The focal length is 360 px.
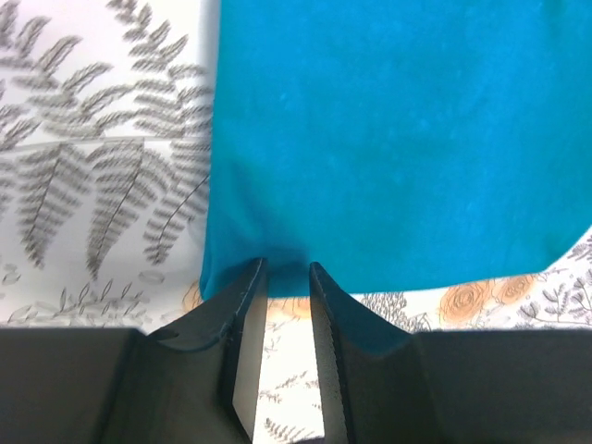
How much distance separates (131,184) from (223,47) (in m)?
0.054

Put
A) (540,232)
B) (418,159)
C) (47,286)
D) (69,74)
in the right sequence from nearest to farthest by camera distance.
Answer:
(69,74) → (47,286) → (418,159) → (540,232)

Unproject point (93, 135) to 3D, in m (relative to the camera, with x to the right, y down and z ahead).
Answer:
(-0.061, -0.028, 0.113)

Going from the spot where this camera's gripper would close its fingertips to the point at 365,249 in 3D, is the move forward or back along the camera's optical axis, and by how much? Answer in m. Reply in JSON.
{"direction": "forward", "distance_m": 0.021}

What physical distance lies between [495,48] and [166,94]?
0.410 ft

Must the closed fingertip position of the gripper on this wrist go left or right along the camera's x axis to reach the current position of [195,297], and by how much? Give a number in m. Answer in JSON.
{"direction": "left", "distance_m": 0.038}

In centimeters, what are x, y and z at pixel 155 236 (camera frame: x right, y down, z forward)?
(-5.0, 0.4, 13.5)

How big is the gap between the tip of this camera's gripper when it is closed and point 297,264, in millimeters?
13

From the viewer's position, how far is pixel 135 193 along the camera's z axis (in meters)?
0.126

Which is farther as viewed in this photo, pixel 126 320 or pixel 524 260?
pixel 524 260

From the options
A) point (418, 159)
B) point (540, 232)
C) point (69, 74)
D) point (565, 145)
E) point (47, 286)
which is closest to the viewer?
point (69, 74)

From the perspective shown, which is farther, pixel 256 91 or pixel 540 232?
pixel 540 232

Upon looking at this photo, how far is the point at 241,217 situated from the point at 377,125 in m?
0.064

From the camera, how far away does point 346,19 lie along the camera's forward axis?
0.393ft

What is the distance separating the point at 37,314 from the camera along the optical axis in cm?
13.4

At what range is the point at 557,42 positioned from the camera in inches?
5.72

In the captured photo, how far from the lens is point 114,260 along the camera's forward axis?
0.440ft

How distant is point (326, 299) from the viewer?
3.91 inches

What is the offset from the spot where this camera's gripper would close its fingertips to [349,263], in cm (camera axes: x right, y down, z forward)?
(3.0, 0.0, 2.2)

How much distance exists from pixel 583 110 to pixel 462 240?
8.0cm

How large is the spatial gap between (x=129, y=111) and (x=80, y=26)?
0.025m

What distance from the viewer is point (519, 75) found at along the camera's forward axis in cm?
14.8

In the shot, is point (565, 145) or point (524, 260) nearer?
point (565, 145)

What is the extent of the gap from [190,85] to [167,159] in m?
0.026

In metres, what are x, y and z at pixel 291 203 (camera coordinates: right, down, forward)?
(0.001, -0.009, 0.145)

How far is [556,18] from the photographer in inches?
5.54

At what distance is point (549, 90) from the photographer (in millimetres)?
156
